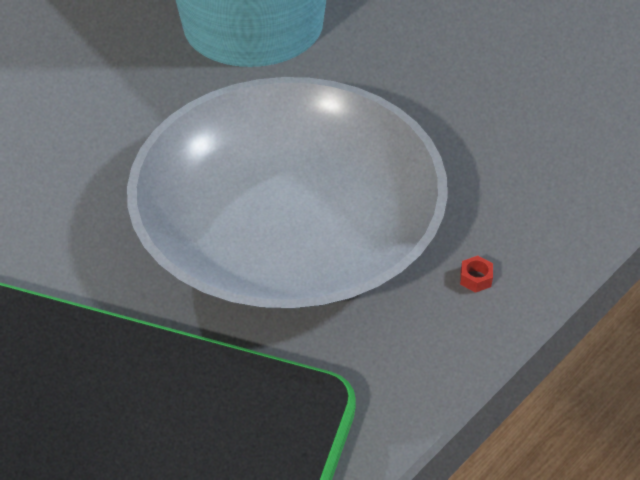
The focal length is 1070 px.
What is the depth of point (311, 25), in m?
0.402
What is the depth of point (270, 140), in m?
0.369
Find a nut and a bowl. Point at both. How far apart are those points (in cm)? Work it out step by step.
Nut: pixel (479, 267), depth ≈ 33.6 cm
Bowl: pixel (287, 192), depth ≈ 35.5 cm
Gap in the image plane ≈ 6.5 cm
Depth gap = 35.5 - 33.6 = 1.9 cm
Total distance = √(gap in the image plane² + depth gap²) = √(6.5² + 1.9²) = 6.8 cm
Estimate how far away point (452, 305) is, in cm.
32.9
